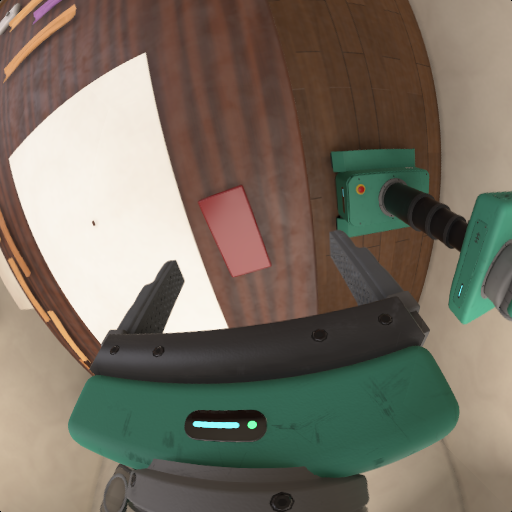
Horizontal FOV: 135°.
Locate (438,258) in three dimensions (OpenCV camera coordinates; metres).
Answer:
(1.372, 0.019, 1.235)

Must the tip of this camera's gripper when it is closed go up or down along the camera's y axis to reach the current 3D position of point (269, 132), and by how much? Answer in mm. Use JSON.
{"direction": "up", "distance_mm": 213}

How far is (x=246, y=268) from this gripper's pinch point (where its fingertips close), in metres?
0.30

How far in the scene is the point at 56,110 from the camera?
258 mm

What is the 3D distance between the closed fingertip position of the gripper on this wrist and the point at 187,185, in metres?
0.29

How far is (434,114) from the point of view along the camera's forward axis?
0.83 m

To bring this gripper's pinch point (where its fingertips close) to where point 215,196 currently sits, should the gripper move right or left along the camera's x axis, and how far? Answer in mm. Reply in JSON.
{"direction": "left", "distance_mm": 71}

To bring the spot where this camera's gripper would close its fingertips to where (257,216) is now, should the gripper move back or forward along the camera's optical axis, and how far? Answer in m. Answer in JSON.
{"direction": "forward", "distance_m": 0.255}

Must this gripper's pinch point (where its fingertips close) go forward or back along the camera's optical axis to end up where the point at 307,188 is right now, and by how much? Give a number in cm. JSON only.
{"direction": "forward", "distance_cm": 22.9}

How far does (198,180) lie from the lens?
1.218ft

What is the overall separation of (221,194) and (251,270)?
17.0 centimetres

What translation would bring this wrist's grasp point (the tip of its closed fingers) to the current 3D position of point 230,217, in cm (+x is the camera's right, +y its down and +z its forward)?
(-4.5, -7.3, 24.7)

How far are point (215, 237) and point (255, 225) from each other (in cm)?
8.2

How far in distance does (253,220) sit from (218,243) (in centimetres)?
8.4

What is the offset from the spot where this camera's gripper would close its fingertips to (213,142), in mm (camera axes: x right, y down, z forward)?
(-71, -199, 186)

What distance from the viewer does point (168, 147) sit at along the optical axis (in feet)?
1.11

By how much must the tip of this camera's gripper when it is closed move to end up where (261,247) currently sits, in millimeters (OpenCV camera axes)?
(13, -18, 278)

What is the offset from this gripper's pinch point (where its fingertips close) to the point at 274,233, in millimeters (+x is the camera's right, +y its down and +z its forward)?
(39, -45, 272)

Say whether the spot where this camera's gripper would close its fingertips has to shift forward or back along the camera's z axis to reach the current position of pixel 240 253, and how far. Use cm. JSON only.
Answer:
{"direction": "forward", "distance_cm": 28.4}

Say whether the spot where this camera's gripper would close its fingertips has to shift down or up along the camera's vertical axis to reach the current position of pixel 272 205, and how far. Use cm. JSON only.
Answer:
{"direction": "up", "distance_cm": 9.5}
